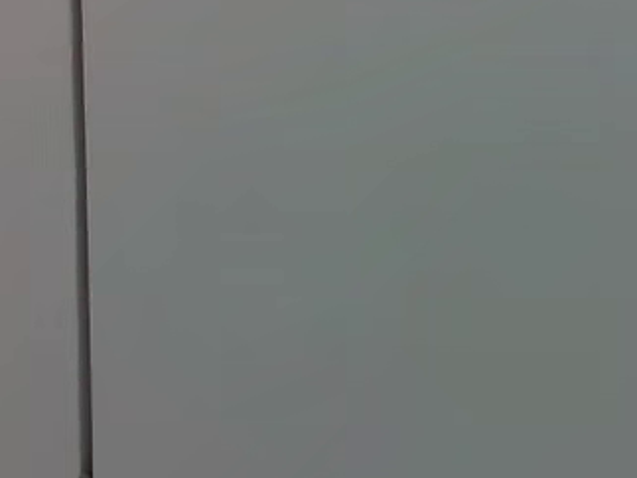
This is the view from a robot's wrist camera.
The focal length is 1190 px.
**What's the distance between the spot at <472, 103> and the spot at <105, 285>? [cm] Tell me briefly.**
Taking depth into account, the spot at <472, 103> and the spot at <105, 285> are 13.4 cm apart.

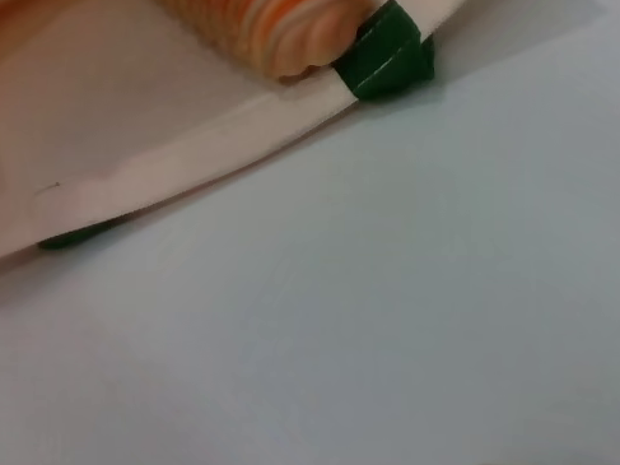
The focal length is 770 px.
**What's the distance between the spot at <167, 422> and the spot at <200, 178>? [cm] Tell me briefly.**
Taking depth into account, the spot at <167, 422> and the spot at <200, 178> are 10.0 cm apart.

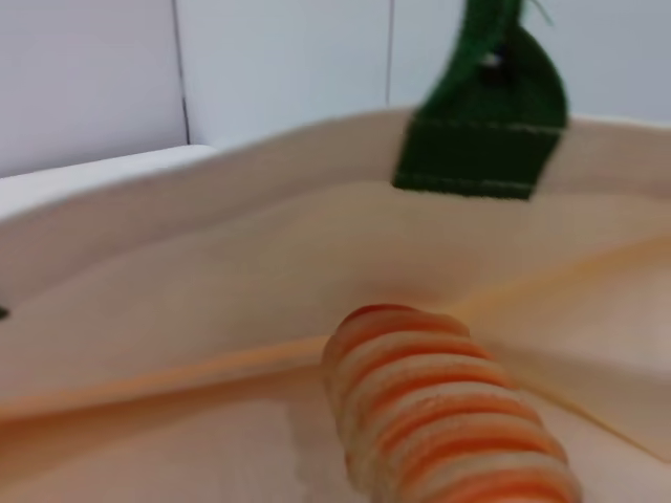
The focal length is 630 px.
**What's the distance between the spot at <221, 84> and the spot at <180, 115>? [cm] Tell me briefly.**
Taking depth into account, the spot at <221, 84> and the spot at <180, 115> are 12.4 cm apart.

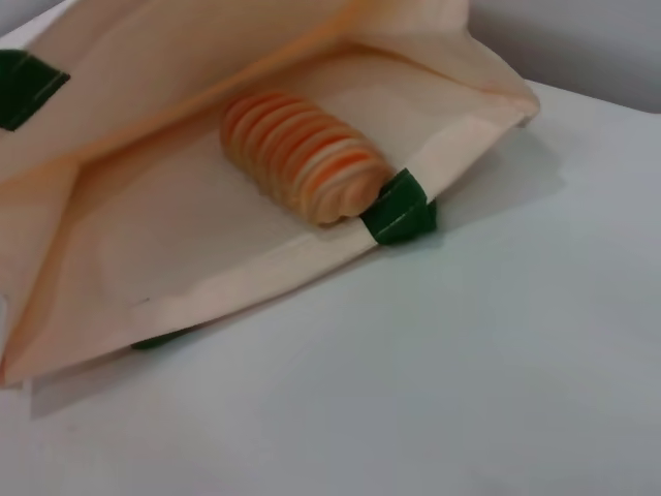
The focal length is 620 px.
**What's the distance between the spot at <251, 434> and the spot at <397, 432>? [cm] Tell me briefly.**
Taking depth into account, the spot at <251, 434> and the spot at <397, 432> are 6.6 cm apart.

